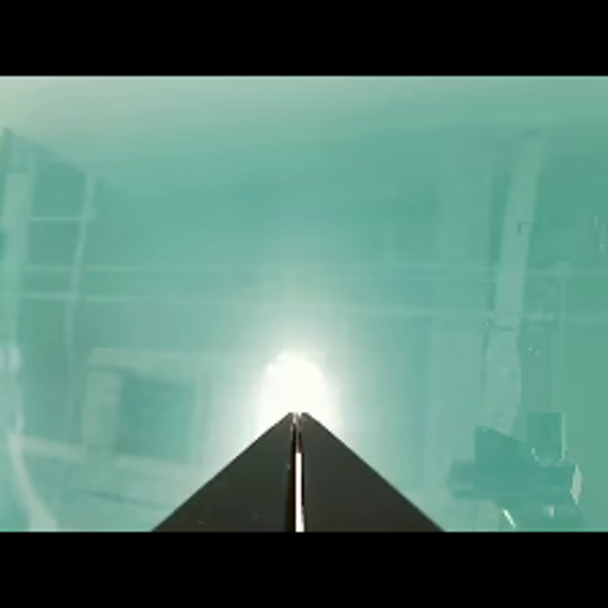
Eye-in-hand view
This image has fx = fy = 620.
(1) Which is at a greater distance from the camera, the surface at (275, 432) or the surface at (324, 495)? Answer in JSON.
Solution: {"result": "surface at (275, 432)"}
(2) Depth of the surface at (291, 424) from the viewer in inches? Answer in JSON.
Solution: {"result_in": 6.2}
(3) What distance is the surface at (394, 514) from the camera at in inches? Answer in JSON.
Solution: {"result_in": 4.3}
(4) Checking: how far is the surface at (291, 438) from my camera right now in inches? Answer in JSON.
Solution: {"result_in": 5.8}
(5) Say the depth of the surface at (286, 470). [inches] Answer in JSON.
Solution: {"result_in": 5.1}
